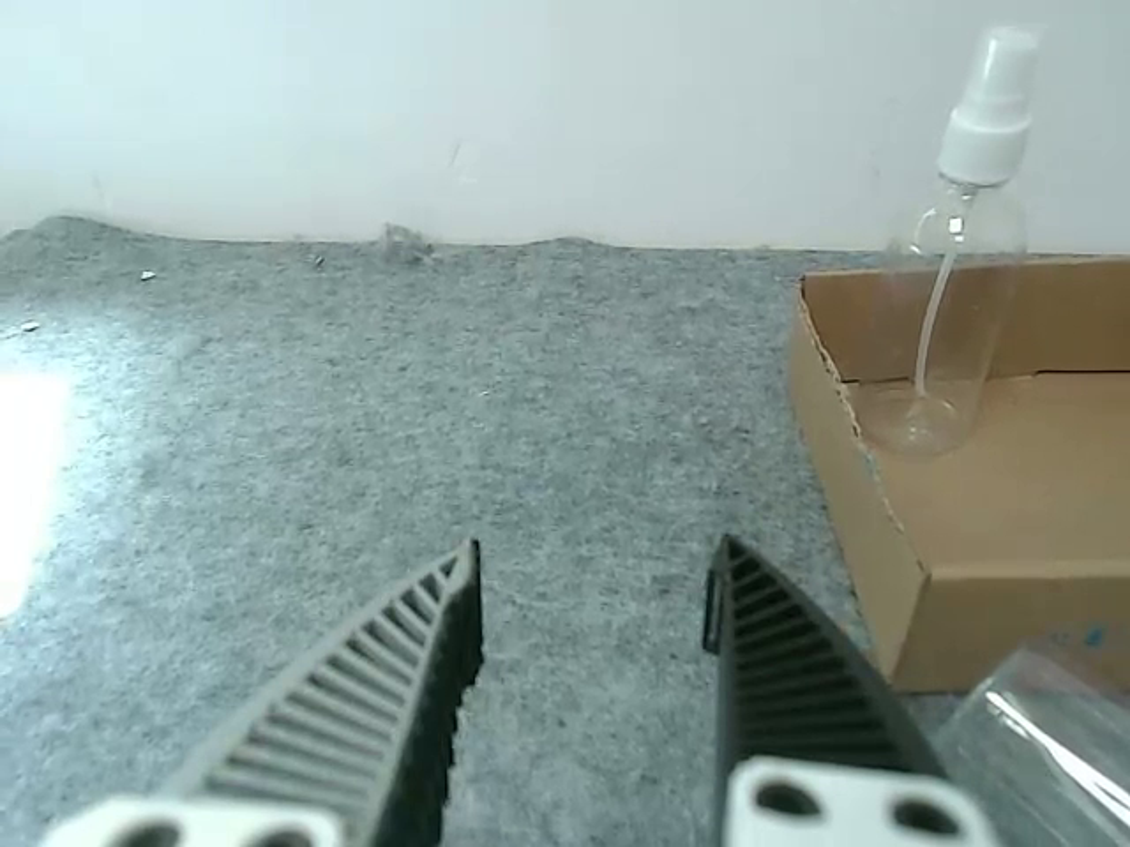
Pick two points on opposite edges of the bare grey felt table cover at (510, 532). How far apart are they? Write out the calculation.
Physical size ≈ 36.4 cm
Opposite edges: (48, 532), (830, 532)
Size in pixels = 830 − 48 = 782 px
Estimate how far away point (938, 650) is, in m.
0.268
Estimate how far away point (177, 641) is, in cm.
32.8
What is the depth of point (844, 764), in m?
0.079
